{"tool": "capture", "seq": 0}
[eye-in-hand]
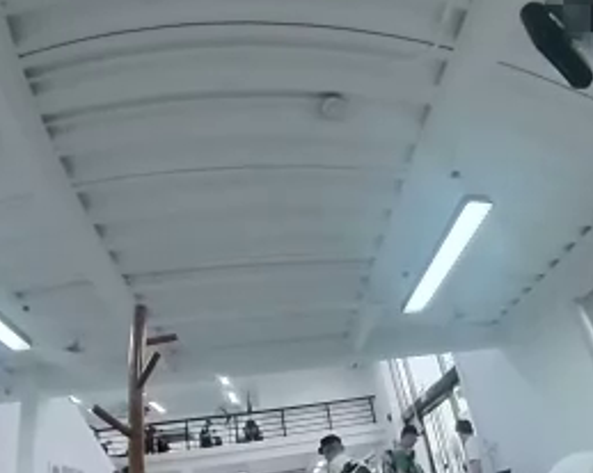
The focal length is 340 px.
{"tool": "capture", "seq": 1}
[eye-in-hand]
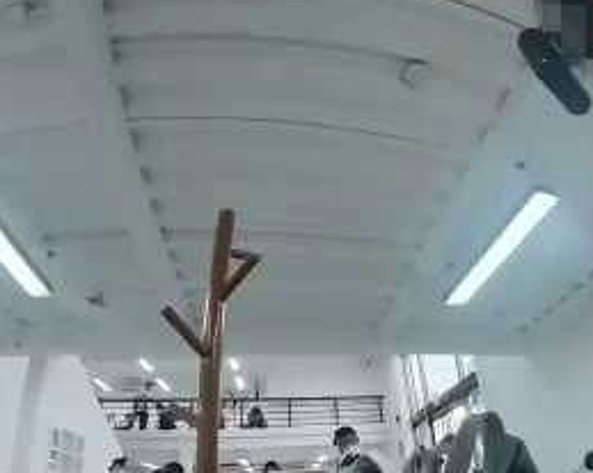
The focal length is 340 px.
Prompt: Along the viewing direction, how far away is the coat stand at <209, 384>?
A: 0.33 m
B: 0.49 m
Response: B

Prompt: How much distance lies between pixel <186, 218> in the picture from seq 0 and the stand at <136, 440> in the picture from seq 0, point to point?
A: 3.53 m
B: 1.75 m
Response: B

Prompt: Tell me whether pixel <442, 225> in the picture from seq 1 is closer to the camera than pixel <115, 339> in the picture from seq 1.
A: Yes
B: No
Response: A

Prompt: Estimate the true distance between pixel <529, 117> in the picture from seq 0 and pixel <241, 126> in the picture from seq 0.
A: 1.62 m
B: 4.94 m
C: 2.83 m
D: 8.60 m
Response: A

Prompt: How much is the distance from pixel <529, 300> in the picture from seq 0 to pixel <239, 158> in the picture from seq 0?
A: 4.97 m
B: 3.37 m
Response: B

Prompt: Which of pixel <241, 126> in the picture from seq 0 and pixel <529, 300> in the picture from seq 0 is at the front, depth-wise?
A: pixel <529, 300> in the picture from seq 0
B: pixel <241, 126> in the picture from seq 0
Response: B

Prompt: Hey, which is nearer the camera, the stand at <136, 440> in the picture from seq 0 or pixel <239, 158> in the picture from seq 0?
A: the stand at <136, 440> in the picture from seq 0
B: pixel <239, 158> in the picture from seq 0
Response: A

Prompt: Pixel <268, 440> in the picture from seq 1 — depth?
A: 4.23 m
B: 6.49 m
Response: A

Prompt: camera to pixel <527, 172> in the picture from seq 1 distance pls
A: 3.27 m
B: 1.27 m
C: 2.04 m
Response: C

